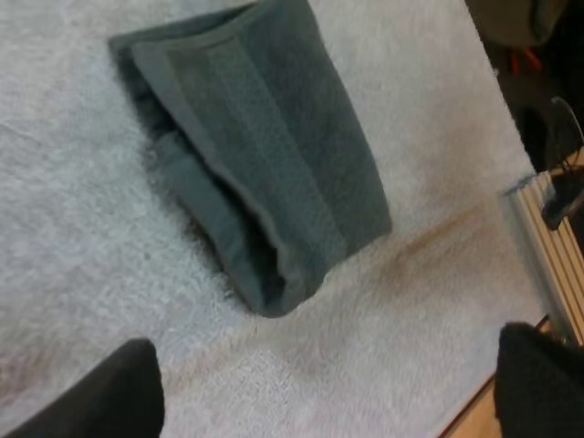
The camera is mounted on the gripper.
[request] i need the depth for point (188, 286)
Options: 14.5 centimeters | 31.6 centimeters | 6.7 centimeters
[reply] 31.6 centimeters
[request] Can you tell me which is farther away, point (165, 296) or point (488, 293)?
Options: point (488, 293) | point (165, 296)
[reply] point (488, 293)
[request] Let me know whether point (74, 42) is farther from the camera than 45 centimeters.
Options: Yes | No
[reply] No
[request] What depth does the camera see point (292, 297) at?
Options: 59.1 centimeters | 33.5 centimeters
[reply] 33.5 centimeters
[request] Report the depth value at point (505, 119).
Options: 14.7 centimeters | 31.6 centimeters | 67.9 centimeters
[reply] 67.9 centimeters
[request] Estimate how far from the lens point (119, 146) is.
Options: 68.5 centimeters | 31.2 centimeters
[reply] 31.2 centimeters
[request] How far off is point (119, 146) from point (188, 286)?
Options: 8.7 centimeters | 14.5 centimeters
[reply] 8.7 centimeters
